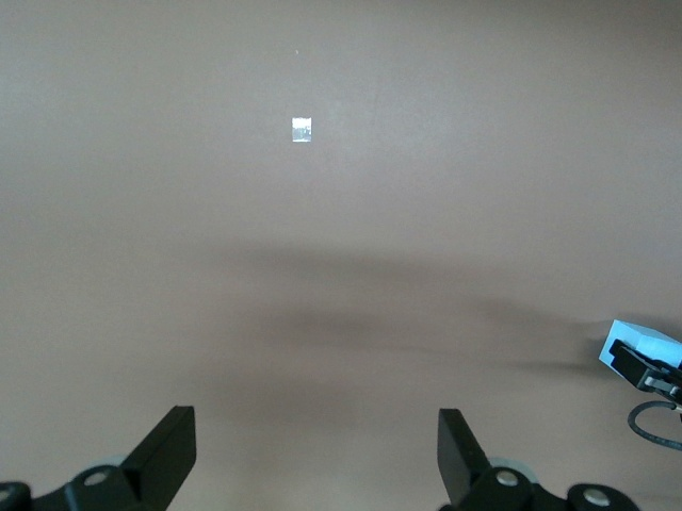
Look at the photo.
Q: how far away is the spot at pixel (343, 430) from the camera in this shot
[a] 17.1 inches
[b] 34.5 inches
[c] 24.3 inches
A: c
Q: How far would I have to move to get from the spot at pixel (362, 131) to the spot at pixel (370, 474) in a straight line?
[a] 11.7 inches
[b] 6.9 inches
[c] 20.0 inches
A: c
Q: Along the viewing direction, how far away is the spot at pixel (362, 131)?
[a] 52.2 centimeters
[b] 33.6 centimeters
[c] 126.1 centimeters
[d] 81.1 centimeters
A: a
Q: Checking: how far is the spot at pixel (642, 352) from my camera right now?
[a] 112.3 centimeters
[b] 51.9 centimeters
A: b
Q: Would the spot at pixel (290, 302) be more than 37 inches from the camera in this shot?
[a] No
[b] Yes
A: a
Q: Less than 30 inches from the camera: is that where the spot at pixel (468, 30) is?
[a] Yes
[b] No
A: a
